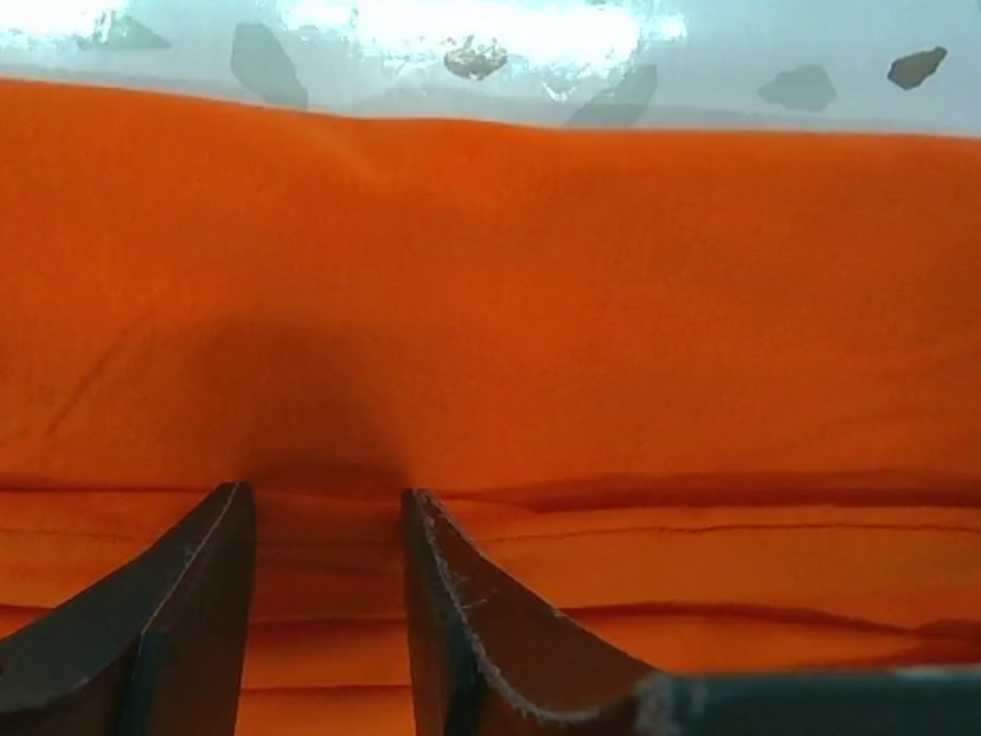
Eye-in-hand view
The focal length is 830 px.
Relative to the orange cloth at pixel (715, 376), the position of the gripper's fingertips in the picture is lower.
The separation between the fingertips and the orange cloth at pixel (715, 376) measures 7cm.
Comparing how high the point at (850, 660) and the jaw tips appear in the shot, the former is lower.
